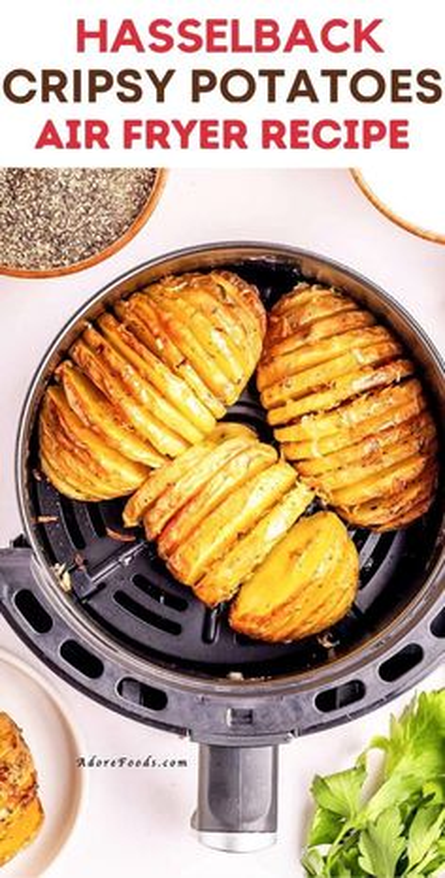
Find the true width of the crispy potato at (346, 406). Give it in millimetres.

Approximately 69 millimetres.

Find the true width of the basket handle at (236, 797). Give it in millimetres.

Approximately 35 millimetres.

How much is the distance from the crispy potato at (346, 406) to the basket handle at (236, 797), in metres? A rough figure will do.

Approximately 0.18 metres.

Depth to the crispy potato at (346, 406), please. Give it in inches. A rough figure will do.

Approximately 38 inches.

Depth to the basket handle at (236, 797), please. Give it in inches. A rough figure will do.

Approximately 38 inches.

